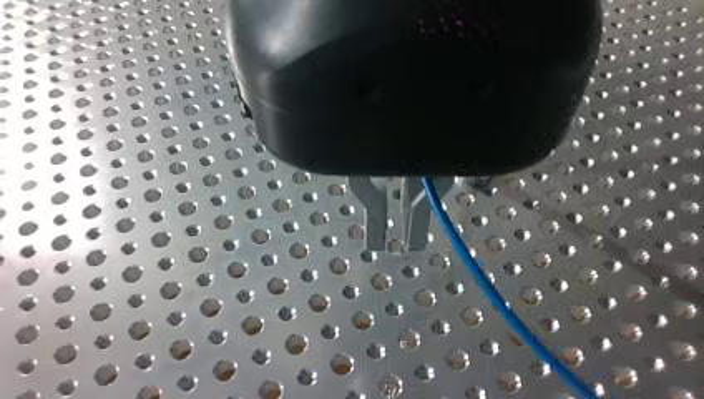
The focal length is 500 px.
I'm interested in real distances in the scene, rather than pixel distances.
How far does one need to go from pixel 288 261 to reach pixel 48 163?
5.56 inches

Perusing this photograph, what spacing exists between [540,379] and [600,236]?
0.08m

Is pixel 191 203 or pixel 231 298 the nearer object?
pixel 231 298

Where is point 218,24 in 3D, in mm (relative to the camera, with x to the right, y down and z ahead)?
(-94, -129, 341)

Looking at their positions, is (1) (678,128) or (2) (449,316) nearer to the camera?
(2) (449,316)

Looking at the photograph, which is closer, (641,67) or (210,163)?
(210,163)

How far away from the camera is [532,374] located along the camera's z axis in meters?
0.19

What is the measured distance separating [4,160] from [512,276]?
0.856ft

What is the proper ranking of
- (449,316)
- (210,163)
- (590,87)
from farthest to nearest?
(590,87) > (210,163) > (449,316)

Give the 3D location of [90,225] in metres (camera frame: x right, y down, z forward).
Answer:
(-0.125, 0.005, 0.237)

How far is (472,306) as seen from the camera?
212 millimetres

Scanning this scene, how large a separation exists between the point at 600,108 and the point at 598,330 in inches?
5.58

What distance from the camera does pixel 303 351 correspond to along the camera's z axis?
0.656 ft

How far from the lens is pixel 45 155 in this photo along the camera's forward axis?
26.4 centimetres

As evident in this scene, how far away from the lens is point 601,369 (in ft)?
0.64

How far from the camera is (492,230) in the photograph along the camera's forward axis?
9.31 inches

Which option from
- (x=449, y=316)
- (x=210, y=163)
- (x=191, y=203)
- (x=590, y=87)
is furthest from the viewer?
(x=590, y=87)

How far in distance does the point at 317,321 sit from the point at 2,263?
14.5 cm

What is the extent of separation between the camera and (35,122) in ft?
0.92

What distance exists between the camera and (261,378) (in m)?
0.19

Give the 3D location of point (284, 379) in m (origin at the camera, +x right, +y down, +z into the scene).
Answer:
(-0.028, 0.063, 0.193)

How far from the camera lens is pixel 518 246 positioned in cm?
23.1

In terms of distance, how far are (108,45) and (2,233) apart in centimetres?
14.8
